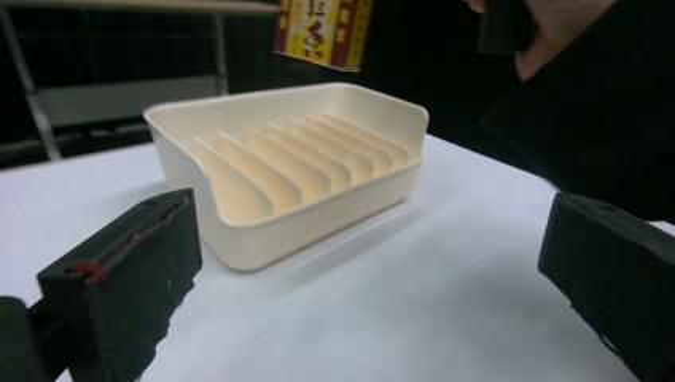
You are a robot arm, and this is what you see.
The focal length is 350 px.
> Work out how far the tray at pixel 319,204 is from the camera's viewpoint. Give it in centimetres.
25.8 centimetres
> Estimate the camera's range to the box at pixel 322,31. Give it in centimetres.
21.7 centimetres
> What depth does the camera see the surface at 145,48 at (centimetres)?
171.2 centimetres
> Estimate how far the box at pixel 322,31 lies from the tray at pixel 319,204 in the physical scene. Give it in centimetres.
11.9 centimetres
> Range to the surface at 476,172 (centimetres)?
44.4 centimetres
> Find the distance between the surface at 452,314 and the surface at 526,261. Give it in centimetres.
10.3 centimetres
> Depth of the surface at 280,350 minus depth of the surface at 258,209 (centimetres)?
-4.4 centimetres
